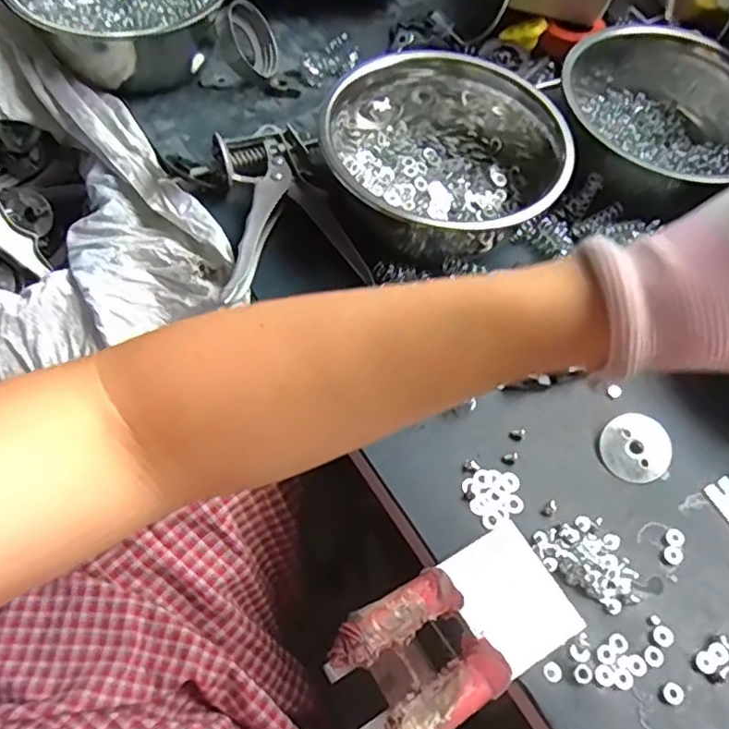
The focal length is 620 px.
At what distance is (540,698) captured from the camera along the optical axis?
1.127 feet

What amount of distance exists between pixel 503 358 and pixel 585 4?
491mm

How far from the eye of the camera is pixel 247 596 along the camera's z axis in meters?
0.474

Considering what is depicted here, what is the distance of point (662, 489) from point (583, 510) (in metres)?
0.061

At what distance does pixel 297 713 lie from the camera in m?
0.484

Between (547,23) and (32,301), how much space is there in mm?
513

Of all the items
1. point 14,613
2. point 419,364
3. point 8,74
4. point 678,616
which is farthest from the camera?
point 8,74

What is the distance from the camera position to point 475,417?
0.429 metres

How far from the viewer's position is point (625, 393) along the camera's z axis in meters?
0.447

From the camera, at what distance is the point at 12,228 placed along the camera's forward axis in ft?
1.910

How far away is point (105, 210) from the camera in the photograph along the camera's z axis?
1.663 ft

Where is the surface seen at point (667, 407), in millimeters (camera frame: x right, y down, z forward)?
(217, 31, 443)

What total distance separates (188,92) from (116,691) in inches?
19.08

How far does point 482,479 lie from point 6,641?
338 millimetres

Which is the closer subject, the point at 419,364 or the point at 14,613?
the point at 419,364

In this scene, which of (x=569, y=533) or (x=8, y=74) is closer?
(x=569, y=533)

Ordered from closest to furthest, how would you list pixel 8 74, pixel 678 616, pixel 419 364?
pixel 419 364, pixel 678 616, pixel 8 74

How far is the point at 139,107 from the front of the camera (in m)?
0.553

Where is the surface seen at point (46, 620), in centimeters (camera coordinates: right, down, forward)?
(-21.8, 17.7, 41.7)

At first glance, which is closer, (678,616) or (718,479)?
(678,616)

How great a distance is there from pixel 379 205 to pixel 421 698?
32.3cm

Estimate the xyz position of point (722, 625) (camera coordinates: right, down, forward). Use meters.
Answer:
(0.219, 0.160, 0.370)

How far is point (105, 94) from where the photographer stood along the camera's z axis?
53.7cm
